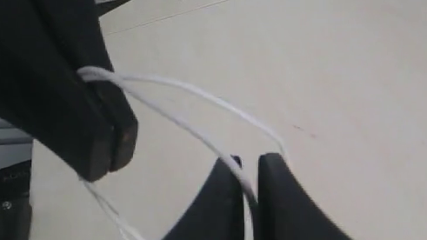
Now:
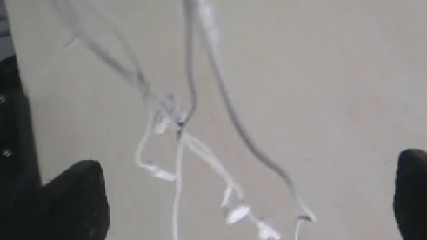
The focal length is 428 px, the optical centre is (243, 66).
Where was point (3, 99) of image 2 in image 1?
[8, 206]
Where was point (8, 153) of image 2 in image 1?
out of view
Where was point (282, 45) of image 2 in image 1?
hidden
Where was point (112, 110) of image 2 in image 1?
[114, 234]
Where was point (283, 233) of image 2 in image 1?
out of view
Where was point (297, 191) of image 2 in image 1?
out of view
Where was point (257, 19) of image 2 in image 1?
hidden
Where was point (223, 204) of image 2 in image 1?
out of view
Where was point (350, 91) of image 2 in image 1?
out of view
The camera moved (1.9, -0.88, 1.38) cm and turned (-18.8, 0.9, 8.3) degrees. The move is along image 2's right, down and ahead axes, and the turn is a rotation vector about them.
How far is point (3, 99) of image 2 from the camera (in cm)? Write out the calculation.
In image 1: (8, 206)
Lens distortion: small
With the camera's turn undone = (8, 206) rotated by (18.8, -0.9, -8.3) degrees = (26, 93)
Disparity in x = 26 - 3 = 23 px
Pixels from centre = 26 - 243 = -217 px
Depth = (focal length · move right - pixels from centre · move ahead) / disparity = (428 · 1.9 - (-217) · 1.38) / 23 = (813.2 - (-299.46)) / 23 = 1112.66 / 23 = 48.4 cm
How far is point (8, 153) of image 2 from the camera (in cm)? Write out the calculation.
In image 1: out of view, so can't triangulate
Estimated depth ≈ 45.2 cm
